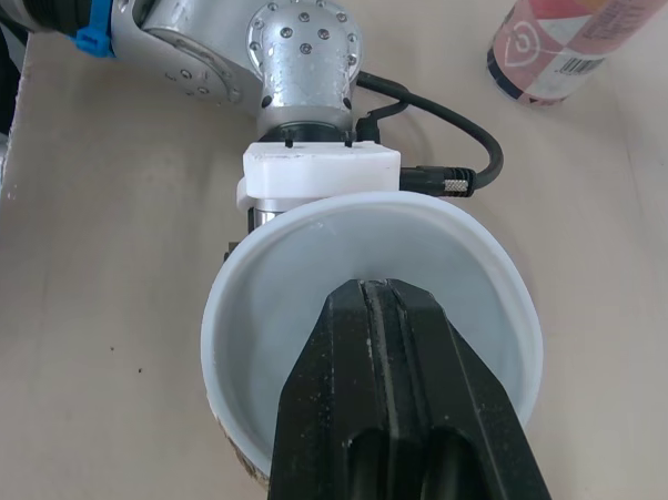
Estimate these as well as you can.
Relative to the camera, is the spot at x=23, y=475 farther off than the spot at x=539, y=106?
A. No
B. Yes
A
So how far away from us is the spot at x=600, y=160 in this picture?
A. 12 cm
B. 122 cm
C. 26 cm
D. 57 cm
C
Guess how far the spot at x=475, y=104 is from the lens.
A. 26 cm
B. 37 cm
A
